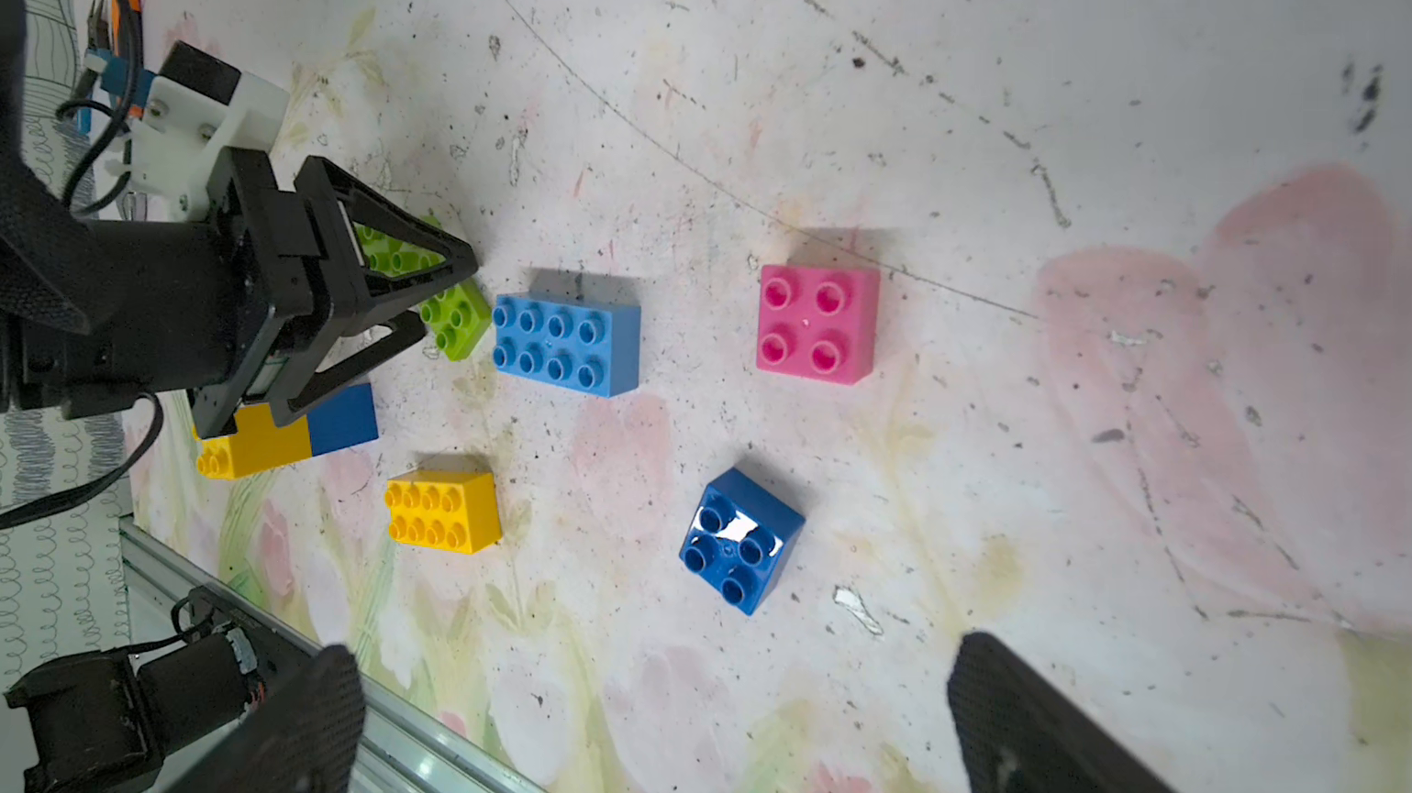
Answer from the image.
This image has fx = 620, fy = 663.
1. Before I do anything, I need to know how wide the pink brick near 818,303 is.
roughly 3.4 cm
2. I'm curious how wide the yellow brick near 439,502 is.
roughly 3.6 cm
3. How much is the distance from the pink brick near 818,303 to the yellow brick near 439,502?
roughly 21.5 cm
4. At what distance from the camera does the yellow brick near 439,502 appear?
roughly 30.4 cm
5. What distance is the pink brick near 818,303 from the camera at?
roughly 18.2 cm
